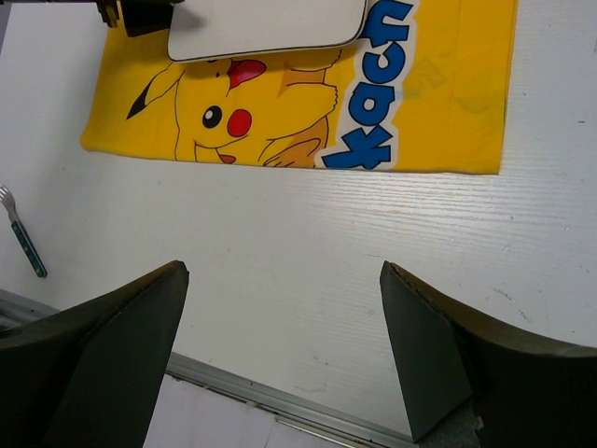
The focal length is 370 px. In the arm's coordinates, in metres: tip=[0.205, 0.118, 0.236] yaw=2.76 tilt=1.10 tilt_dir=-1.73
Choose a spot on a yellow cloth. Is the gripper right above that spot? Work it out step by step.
Yellow cloth: pixel (409, 98)
Where the gripper would land: (384, 282)
Error right in the image: about 0.031 m
Error up in the image: about 0.183 m
Image right, in the arm's axes = (cos(yaw), sin(yaw)) = (cos(2.76), sin(2.76)) = (-0.928, 0.372)
Image up, in the arm's axes = (-sin(yaw), cos(yaw)) = (-0.372, -0.928)
Move = error right * image right + error up * image up = 0.031 * (-0.928, 0.372) + 0.183 * (-0.372, -0.928) = (-0.097, -0.158) m
Goal = tip + move = (0.205, 0.118) + (-0.097, -0.158) = (0.108, -0.040) m
Length of the move = sqrt((-0.097)^2 + (-0.158)^2) = 0.185 m
Lined up (within 0.02 m)? 0.185 >= 0.02, so no
